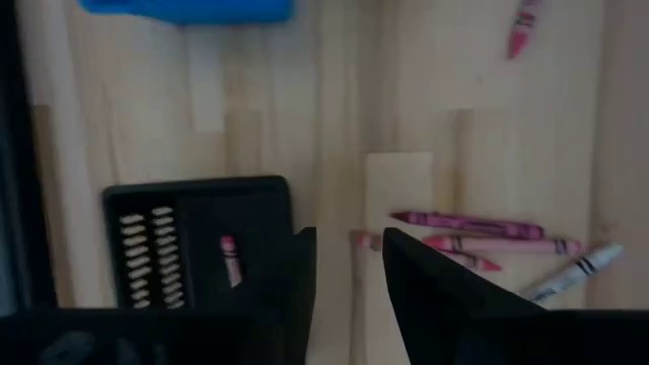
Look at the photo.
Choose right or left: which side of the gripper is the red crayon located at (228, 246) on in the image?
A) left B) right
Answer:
A) left
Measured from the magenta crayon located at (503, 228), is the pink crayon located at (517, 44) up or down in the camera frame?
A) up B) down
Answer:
A) up
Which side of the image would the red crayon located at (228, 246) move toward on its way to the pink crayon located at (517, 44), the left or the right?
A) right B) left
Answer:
A) right
